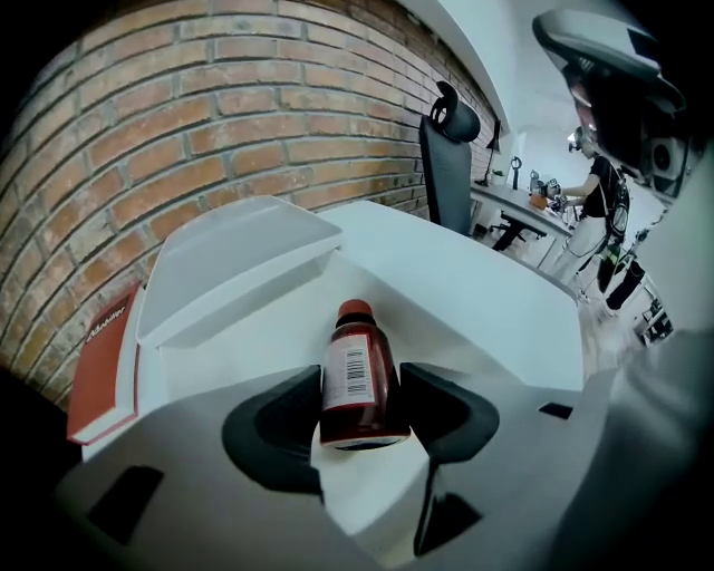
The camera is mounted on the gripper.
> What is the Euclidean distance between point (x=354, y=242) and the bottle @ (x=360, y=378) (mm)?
Approx. 260 millimetres
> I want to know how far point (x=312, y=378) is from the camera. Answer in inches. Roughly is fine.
Approx. 3 inches
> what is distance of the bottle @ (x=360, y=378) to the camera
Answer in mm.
Approx. 79 millimetres
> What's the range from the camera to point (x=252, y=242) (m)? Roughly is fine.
Approx. 0.15 metres
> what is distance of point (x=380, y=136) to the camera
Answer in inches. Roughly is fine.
Approx. 16 inches
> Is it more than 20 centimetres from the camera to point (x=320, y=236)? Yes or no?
No
